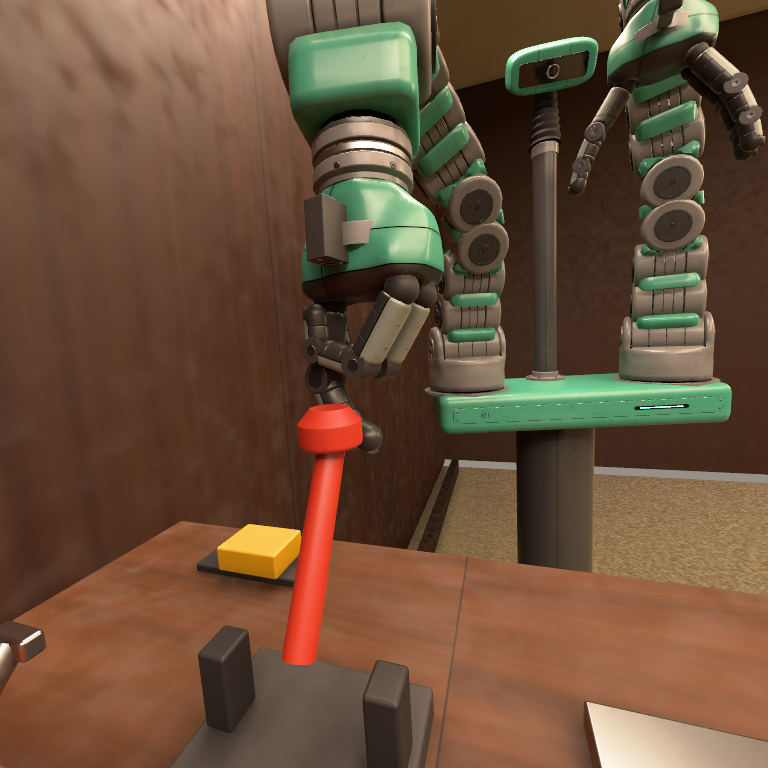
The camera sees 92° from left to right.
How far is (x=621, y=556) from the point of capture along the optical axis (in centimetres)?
157.2

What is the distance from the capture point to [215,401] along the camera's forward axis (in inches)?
22.83

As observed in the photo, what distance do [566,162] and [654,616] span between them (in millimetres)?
2881

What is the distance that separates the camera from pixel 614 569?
149.1cm

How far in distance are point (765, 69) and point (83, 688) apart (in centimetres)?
356.5

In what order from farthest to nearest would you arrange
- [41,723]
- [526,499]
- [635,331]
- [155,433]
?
[526,499], [635,331], [155,433], [41,723]

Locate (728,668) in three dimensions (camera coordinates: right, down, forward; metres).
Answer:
(0.204, 0.168, 0.216)

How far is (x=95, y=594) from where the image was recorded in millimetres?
315

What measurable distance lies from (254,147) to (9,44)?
38.0 centimetres

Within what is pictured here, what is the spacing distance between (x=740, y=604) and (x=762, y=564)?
184.0cm

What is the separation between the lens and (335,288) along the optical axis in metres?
0.213

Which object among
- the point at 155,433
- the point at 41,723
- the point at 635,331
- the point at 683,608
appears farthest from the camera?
the point at 635,331

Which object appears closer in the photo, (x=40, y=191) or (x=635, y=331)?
(x=40, y=191)

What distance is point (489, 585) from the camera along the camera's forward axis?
0.298 meters

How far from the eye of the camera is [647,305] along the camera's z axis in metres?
0.755

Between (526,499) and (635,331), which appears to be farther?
(526,499)

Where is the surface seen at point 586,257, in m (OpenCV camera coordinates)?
(1.357, -0.848, 2.448)

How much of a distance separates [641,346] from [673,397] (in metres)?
0.126

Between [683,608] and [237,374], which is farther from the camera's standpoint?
[237,374]

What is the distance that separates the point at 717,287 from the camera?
225.8cm

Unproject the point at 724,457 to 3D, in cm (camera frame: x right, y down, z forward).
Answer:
(220.4, 47.6, 236.4)

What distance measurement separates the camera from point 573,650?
0.767 ft

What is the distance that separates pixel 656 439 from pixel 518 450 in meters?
2.205
